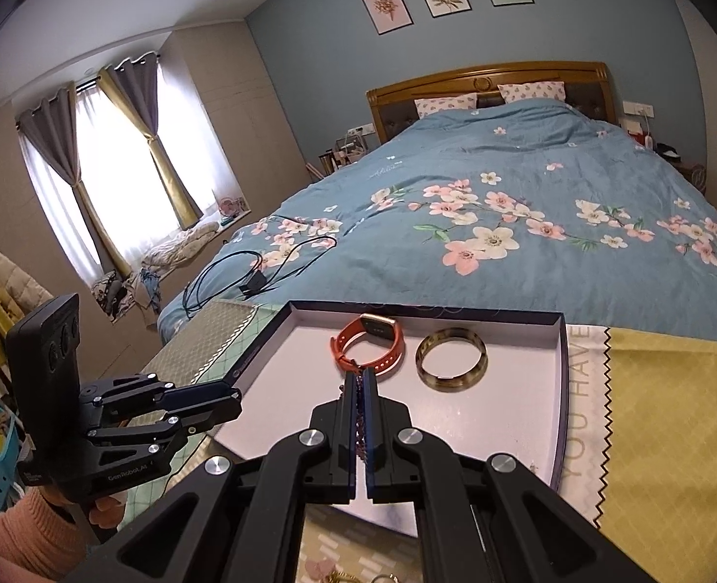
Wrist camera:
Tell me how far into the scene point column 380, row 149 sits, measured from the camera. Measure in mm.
1585 millimetres
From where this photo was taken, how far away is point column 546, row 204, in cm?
60 centimetres
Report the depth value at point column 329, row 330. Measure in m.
0.34 metres
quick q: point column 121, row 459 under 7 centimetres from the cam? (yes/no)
No
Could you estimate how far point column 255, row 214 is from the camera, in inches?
96 inches
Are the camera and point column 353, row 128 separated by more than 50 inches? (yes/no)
Yes
